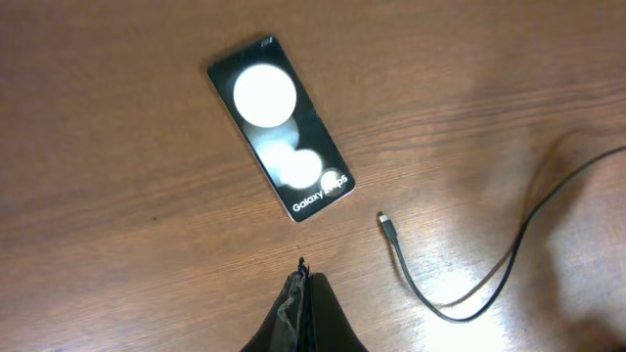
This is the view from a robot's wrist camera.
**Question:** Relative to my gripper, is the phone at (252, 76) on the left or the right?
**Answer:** Left

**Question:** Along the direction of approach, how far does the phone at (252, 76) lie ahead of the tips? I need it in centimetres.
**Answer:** 23.2 cm

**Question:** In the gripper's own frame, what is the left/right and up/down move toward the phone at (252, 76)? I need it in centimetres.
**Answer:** Left: 5.6 cm, then up: 2.6 cm

